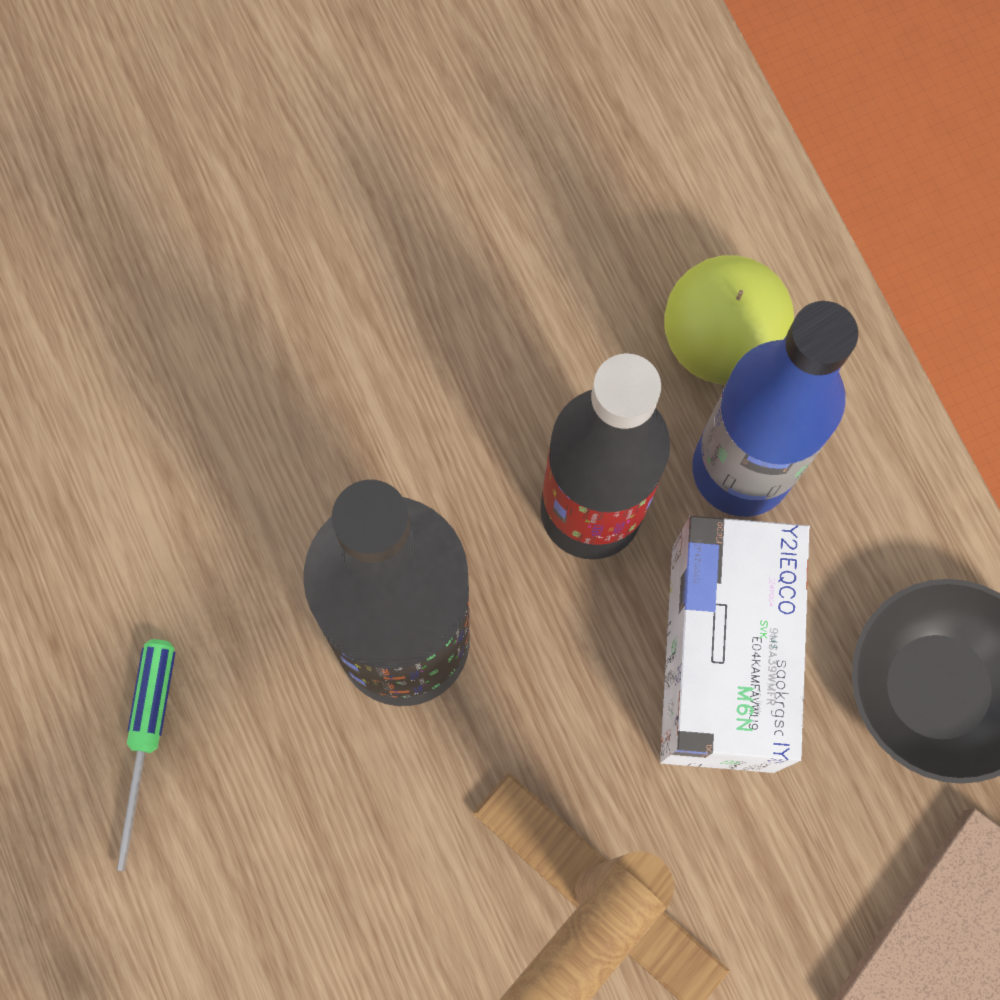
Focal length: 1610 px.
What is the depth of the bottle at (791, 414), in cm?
79.8
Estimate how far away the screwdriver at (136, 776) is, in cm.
87.8
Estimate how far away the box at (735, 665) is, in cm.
87.0
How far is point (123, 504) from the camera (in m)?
0.937
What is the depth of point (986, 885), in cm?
87.0
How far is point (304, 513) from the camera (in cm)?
93.8
